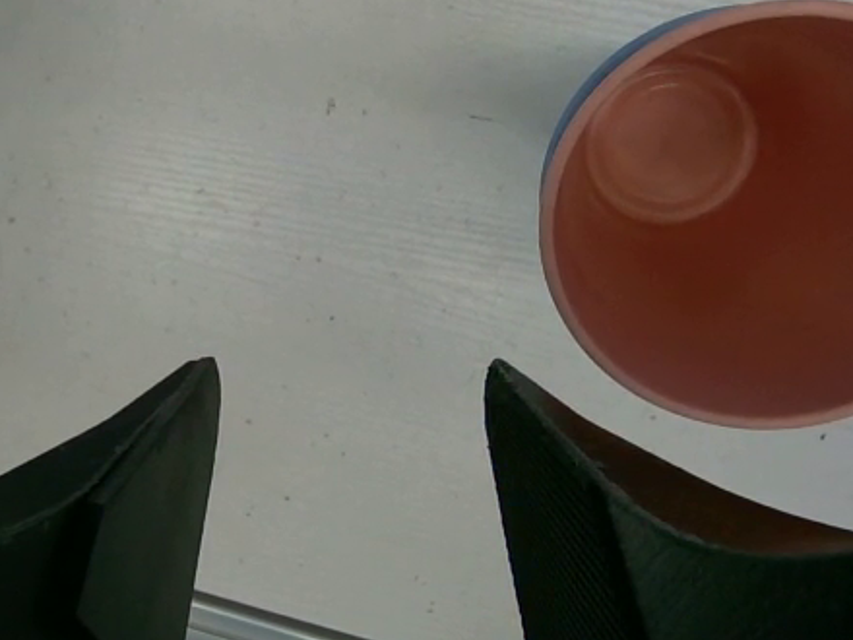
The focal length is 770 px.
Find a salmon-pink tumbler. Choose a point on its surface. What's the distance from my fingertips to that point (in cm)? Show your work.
Where the fingertips would meet: at (345, 346), depth ≈ 14.9 cm
Salmon-pink tumbler: at (749, 198), depth ≈ 25.5 cm
Forward = object depth − fingertip depth = 25.5 − 14.9 = 10.6 cm
Right of the fingertips ≈ 13.5 cm
Down from the fingertips ≈ -3.7 cm
Distance = √(forward² + right² + down²) = √(10.6² + 13.5² + (-3.7)²) = 17.6 cm
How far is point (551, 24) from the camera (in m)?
0.295
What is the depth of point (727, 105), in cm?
26.3
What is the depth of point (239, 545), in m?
0.398
